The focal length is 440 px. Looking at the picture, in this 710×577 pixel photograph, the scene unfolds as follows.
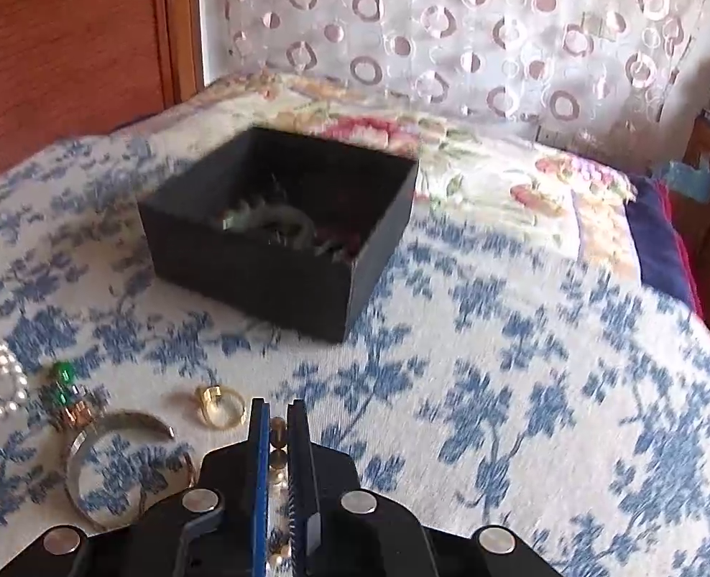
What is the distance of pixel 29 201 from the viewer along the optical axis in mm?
318

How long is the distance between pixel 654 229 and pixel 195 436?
1.206 meters

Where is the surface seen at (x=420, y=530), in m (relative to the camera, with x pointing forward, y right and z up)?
(0.072, 0.014, -0.044)

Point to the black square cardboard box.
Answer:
(281, 231)

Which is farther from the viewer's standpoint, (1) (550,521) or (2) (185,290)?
(2) (185,290)

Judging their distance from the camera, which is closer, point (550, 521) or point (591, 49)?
point (550, 521)

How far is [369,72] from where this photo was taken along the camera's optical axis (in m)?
1.955

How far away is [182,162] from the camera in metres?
0.374

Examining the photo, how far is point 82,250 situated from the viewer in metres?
0.273

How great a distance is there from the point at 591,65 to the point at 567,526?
6.646ft

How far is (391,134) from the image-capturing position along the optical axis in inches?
46.17

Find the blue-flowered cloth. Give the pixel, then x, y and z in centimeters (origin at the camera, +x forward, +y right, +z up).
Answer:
[532,396], at (22.2, 9.8, -5.6)

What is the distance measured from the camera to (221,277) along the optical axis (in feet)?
0.761

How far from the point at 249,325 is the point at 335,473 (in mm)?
160

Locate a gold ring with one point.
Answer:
(220, 407)

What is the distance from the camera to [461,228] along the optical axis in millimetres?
330

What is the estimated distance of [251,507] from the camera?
7.7 centimetres

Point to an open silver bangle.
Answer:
(116,468)

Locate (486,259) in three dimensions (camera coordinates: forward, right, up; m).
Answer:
(0.305, 0.094, 0.021)

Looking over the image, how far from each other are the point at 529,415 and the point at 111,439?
0.208m

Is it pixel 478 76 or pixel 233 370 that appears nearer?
pixel 233 370
